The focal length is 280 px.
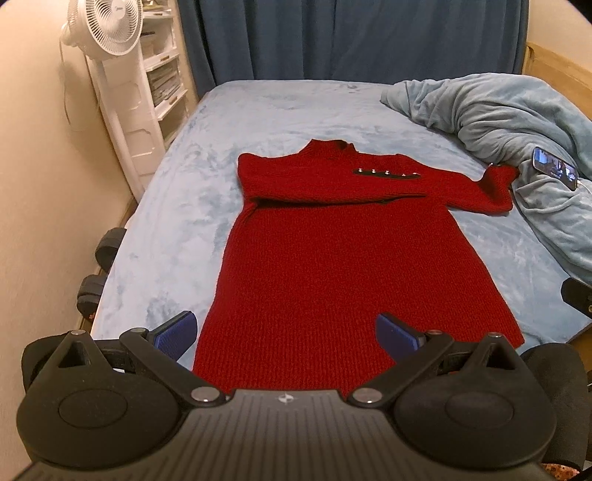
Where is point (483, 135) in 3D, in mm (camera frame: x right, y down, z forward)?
(621, -356, 665)

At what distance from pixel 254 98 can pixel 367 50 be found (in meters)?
0.689

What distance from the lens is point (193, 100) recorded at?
1.352 metres

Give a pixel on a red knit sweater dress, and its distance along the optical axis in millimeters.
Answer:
(343,266), 445 millimeters

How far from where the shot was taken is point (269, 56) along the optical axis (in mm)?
1187

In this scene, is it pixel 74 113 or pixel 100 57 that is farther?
pixel 74 113

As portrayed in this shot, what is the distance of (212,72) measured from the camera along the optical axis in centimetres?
124.7

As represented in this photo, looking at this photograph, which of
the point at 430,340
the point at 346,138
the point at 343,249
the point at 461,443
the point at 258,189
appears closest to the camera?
the point at 461,443

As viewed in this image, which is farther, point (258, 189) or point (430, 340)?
point (258, 189)

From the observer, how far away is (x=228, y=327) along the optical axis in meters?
0.355

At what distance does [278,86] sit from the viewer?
1.195 meters

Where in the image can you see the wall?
(40, 221)

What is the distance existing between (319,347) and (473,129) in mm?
834

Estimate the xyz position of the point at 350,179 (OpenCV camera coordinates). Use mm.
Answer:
(137, -149, 589)

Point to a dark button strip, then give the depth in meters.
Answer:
(384, 172), 0.617 meters

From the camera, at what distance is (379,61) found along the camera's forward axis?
1186mm

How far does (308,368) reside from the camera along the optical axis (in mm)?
322

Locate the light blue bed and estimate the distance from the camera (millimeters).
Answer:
(177, 229), 523 millimeters

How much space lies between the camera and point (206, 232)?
0.515m

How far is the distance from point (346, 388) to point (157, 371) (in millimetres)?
292

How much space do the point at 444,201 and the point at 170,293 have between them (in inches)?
23.53
